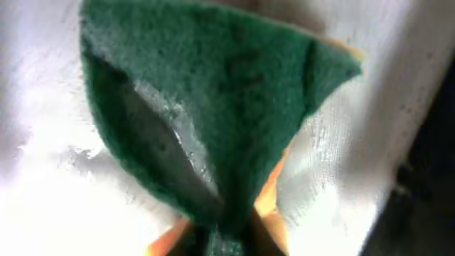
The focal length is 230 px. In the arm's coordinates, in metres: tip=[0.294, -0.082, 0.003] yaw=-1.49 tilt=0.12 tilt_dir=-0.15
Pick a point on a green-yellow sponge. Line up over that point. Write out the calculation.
Green-yellow sponge: pixel (214, 107)
Where the gripper would land: (226, 210)
Gap right in the image ≈ -0.005 m
Gap up in the image ≈ 0.044 m
Image right, in the arm's axes = (cos(yaw), sin(yaw)) = (cos(-1.49), sin(-1.49)) = (0.081, -0.997)
Image up, in the arm's axes = (-sin(yaw), cos(yaw)) = (0.997, 0.081)
Move = gap right × image right + gap up × image up = -0.005 × (0.081, -0.997) + 0.044 × (0.997, 0.081) = (0.043, 0.009) m
New position = tip + move = (0.294, -0.082) + (0.043, 0.009) = (0.337, -0.073) m
Length of the move = √(0.043² + 0.009²) = 0.044 m
Lined up before moving (within 0.02 m)? 0.044 ≥ 0.02, so no
